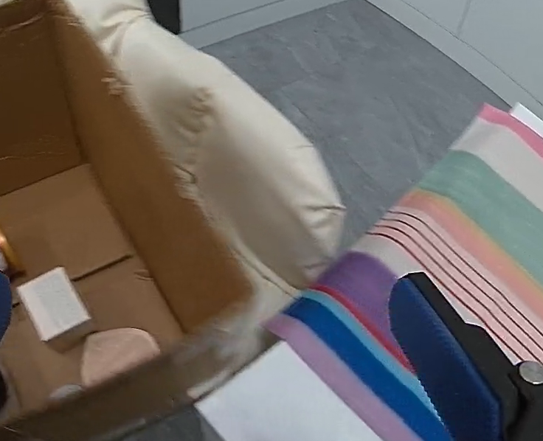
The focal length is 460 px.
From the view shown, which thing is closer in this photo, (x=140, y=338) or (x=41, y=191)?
(x=140, y=338)

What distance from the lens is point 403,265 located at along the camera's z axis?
0.400 m

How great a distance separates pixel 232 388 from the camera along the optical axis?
32.8cm

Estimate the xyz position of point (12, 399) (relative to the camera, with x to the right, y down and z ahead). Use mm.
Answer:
(-200, 156, 308)

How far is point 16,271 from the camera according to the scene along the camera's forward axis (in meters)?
0.360

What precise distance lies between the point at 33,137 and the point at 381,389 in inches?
15.56

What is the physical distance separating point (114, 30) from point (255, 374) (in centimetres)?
39.2

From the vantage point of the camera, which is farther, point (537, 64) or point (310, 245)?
point (537, 64)

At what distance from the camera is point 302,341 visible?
13.95 inches

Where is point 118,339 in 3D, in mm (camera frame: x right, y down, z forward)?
(-122, 102, 354)

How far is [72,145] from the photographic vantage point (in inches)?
17.38

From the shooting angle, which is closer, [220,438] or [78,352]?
[220,438]

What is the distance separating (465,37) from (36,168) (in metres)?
1.309

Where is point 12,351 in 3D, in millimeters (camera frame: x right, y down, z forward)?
(-220, 125, 344)

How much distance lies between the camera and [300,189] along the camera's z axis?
367 millimetres

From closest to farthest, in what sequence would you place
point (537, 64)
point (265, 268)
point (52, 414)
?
point (52, 414), point (265, 268), point (537, 64)

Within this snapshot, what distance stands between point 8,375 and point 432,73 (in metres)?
1.346

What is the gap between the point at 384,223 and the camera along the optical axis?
0.437 meters

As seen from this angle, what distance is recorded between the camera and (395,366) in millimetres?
349

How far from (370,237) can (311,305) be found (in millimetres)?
96

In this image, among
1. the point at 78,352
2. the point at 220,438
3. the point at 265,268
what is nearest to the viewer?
the point at 220,438

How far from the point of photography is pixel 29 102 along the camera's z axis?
0.369 meters

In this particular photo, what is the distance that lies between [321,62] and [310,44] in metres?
0.091
